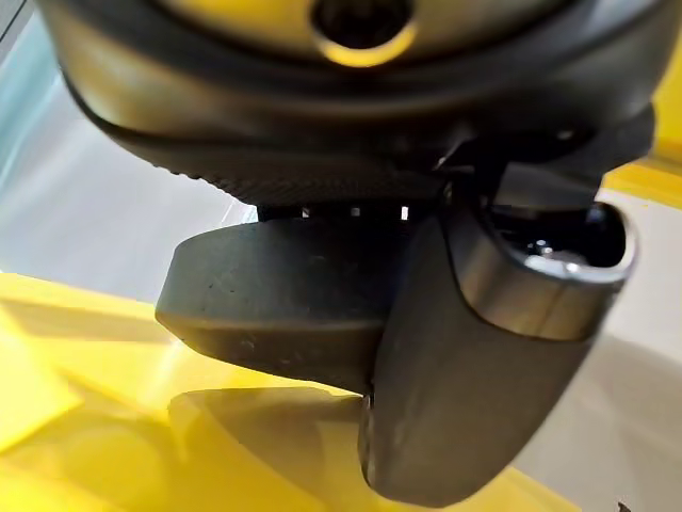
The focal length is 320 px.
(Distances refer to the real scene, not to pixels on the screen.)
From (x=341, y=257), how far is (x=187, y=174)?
39 millimetres

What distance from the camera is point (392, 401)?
0.237 feet

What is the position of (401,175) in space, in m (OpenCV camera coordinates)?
(0.008, -0.017, 0.061)

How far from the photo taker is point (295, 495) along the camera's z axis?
87 millimetres

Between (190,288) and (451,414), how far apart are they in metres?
0.08

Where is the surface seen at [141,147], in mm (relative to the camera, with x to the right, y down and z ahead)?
(-42, -24, 63)

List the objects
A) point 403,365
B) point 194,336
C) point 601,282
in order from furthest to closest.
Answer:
1. point 194,336
2. point 403,365
3. point 601,282

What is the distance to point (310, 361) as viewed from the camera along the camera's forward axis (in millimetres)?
91

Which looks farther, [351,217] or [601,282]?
[351,217]

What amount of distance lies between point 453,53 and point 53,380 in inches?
5.72

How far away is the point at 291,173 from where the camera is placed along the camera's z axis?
6.3 cm

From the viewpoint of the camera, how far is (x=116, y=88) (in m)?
0.05

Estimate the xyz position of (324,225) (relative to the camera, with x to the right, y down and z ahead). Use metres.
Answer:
(-0.008, -0.011, 0.085)

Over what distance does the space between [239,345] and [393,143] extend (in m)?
0.07

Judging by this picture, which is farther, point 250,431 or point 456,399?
point 250,431

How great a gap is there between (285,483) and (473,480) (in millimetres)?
49

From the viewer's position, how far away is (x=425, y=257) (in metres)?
0.06

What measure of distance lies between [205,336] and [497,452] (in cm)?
8.0

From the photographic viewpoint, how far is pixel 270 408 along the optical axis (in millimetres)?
108

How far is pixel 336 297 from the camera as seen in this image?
0.261 feet

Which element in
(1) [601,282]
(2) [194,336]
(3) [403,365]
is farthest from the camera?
(2) [194,336]

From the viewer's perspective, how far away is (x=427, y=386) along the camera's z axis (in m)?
0.07
